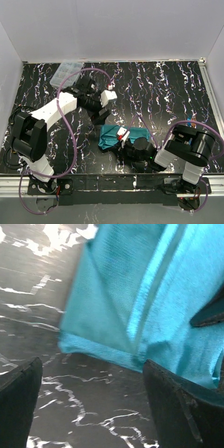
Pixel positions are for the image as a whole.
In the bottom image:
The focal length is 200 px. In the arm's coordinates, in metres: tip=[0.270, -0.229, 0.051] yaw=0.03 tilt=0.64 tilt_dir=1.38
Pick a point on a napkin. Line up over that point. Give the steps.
Napkin: at (143, 303)
Where the gripper would land: (89, 357)
Gap right in the picture ≈ 0.051 m
Gap up in the picture ≈ 0.039 m
Picture right, in the arm's axes = (cos(yaw), sin(yaw)) = (cos(0.03), sin(0.03)) = (1.000, 0.030)
Picture up, in the arm's axes = (-sin(yaw), cos(yaw)) = (-0.030, 1.000)
Move = gap right × picture right + gap up × picture up = 0.051 × (1.000, 0.030) + 0.039 × (-0.030, 1.000) = (0.050, 0.041) m
Goal = tip + move = (0.270, -0.229) + (0.050, 0.041) = (0.320, -0.188) m
Length of the move = √(0.050² + 0.041²) = 0.065 m
Lined up before moving (within 0.02 m)? 0.065 ≥ 0.02, so no
